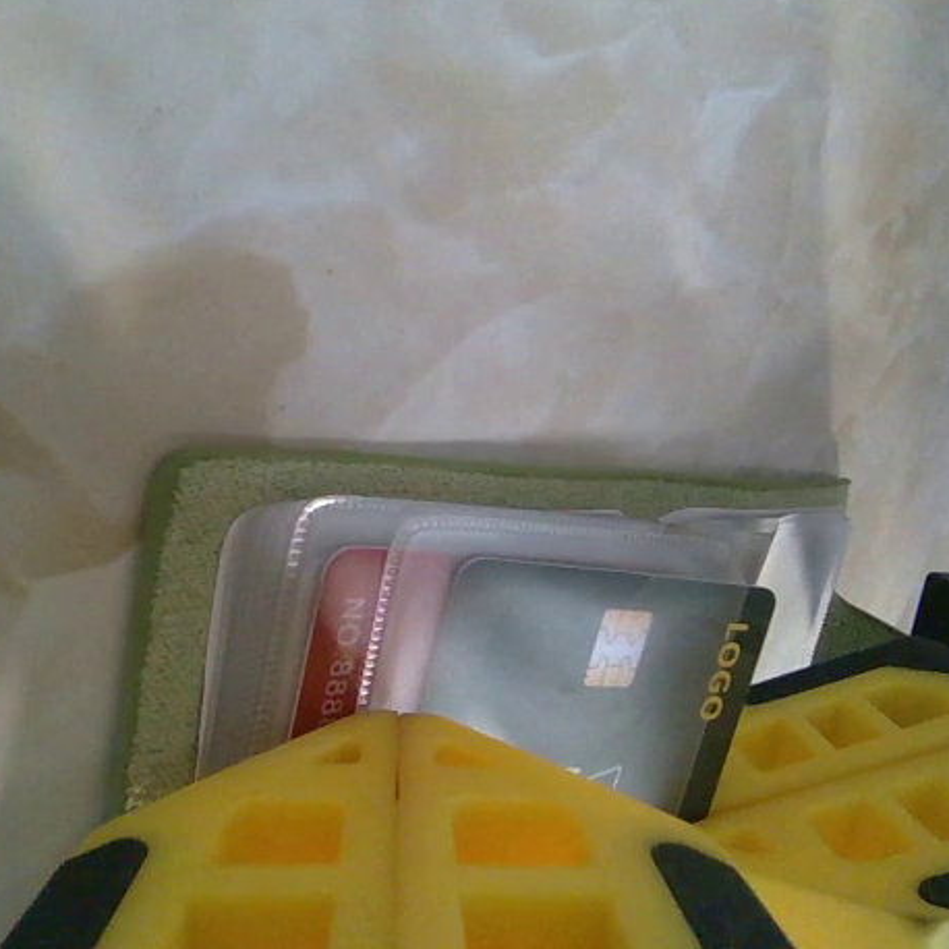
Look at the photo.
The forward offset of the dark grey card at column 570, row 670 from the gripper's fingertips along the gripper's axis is 0.01 meters.
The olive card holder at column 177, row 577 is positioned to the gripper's left.
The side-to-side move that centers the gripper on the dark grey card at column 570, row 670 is 0.02 meters to the right.
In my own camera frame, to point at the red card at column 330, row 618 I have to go up.
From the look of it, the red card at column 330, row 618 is 0.09 meters from the camera.
